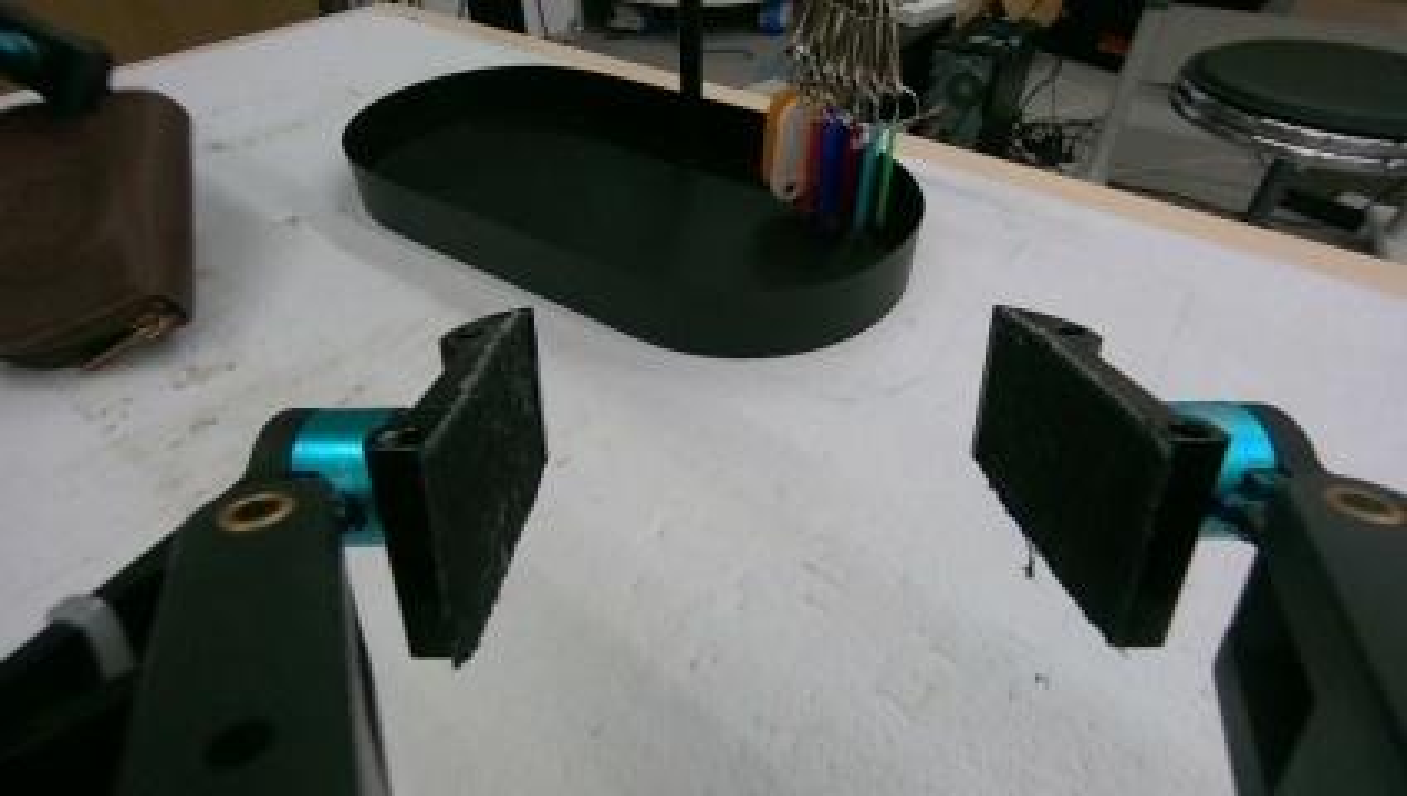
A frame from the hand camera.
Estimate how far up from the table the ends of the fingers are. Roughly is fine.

~89mm

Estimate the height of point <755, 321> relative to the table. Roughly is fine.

~18mm

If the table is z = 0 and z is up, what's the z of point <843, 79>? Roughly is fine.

~74mm

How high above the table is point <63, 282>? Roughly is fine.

~26mm

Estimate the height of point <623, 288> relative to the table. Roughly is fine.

~22mm

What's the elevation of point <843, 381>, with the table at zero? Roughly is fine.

~0mm

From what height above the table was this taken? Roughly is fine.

~171mm

